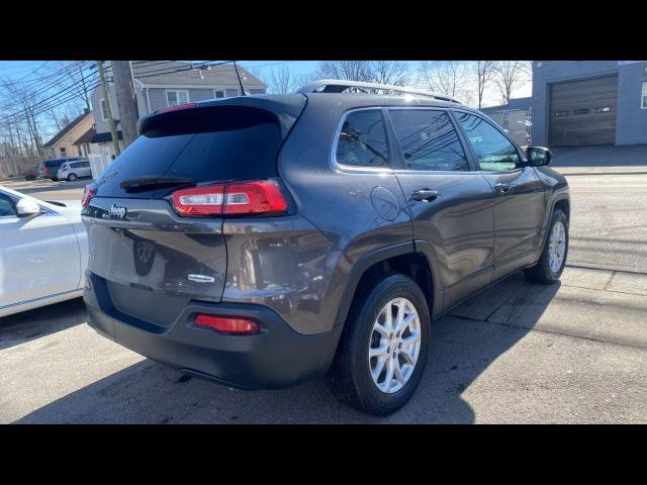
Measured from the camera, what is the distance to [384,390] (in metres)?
2.82

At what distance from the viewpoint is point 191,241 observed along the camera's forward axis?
7.61ft

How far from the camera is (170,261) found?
243 cm

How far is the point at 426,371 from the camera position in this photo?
3387mm

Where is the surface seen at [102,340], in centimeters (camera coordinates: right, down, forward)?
(-198, 87, 426)

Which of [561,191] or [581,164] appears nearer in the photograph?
[561,191]

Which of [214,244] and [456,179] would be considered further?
[456,179]

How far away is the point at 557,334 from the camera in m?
3.82

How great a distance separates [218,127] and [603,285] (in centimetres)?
438

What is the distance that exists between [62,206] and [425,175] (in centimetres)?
391

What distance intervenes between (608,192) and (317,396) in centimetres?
1102

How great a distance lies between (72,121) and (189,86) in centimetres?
3423

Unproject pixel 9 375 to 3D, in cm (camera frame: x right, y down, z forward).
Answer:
(-245, 104, 371)

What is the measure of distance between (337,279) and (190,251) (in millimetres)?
742

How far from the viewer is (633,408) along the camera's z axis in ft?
9.11

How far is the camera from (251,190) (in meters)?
2.22

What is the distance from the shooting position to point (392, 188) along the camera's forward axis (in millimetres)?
2824

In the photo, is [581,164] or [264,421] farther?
[581,164]

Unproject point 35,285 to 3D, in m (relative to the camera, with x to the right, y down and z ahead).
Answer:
(-2.74, 0.41, 4.53)

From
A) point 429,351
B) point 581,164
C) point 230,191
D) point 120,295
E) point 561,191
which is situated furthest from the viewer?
point 581,164

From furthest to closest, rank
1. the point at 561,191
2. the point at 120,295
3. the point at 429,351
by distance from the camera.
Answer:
the point at 561,191 > the point at 429,351 > the point at 120,295

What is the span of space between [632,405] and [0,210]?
17.4 ft

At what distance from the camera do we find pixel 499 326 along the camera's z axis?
4.06 metres
